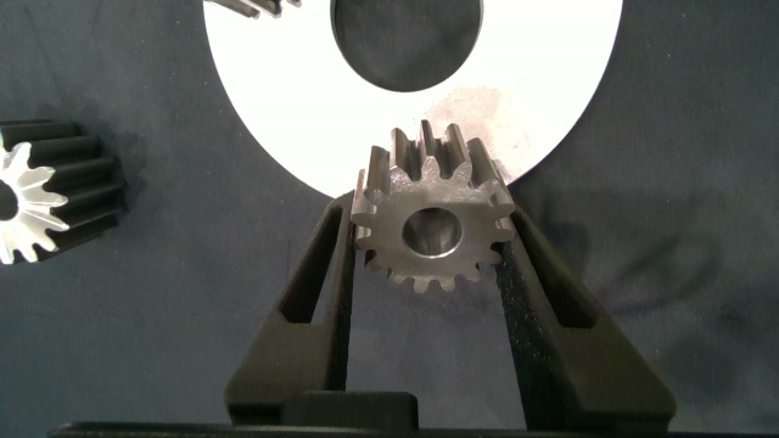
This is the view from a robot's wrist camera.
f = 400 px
Leaving out the nearer of the smaller gear at x=61, y=186 and the larger gear at x=433, y=205 to the camera, is the smaller gear at x=61, y=186 the one left?

yes

If this photo were flipped upside down, would the smaller gear at x=61, y=186 appear above the white disc at x=318, y=114?

yes

If a radar at the camera scanned the scene, which of the smaller gear at x=61, y=186 or the larger gear at x=433, y=205 would give the shorter echo delay?

the larger gear

Suppose this photo were printed on window glass so it reads correctly from indoors. Seen from outdoors, is the smaller gear at x=61, y=186 to the right or left of the larger gear at x=433, y=205?

right

Of the smaller gear at x=61, y=186 or the white disc at x=318, y=114, which one would someone be wrong to call the one on the left in this photo?

the white disc

